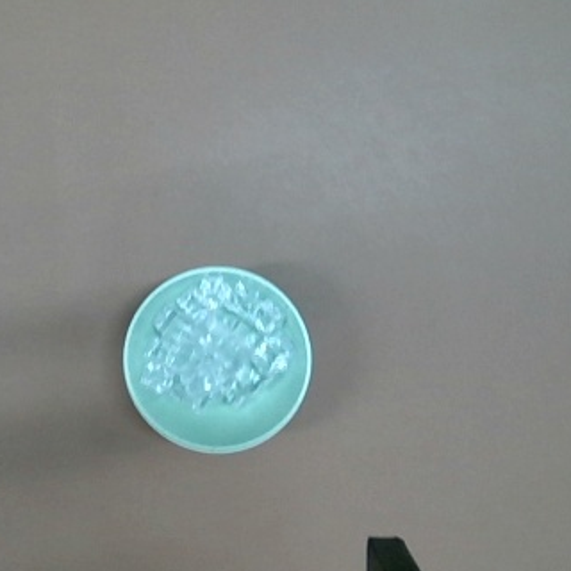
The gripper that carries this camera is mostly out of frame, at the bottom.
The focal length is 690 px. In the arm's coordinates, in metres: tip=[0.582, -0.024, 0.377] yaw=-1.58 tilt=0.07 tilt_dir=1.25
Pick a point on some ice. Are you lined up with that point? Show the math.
Ice: at (216, 350)
Going straight down, the gripper lands at: (221, 335)
Offset right in the picture ≈ -0.003 m
Offset up in the picture ≈ -0.011 m
Picture right, in the arm's axes = (cos(yaw), sin(yaw)) = (cos(-1.58), sin(-1.58)) = (-0.009, -1.000)
Picture up, in the arm's axes = (-sin(yaw), cos(yaw)) = (1.000, -0.009)
Move = offset right × picture right + offset up × picture up = -0.003 × (-0.009, -1.000) + (-0.011) × (1.000, -0.009) = (-0.011, 0.003) m
Target = tip + move = (0.582, -0.024) + (-0.011, 0.003) = (0.571, -0.021) m
Length of the move = √((-0.011)² + 0.003²) = 0.011 m
Lined up (within 0.02 m)? 0.011 < 0.02, so yes
